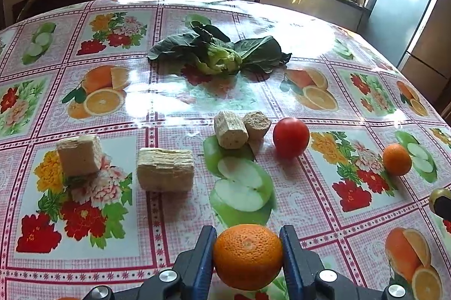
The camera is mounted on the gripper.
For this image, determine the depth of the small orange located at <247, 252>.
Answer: 9.8 cm
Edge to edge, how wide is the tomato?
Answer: 2.9 cm
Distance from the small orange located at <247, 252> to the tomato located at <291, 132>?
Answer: 11.0 cm
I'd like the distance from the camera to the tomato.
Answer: 18.0 cm
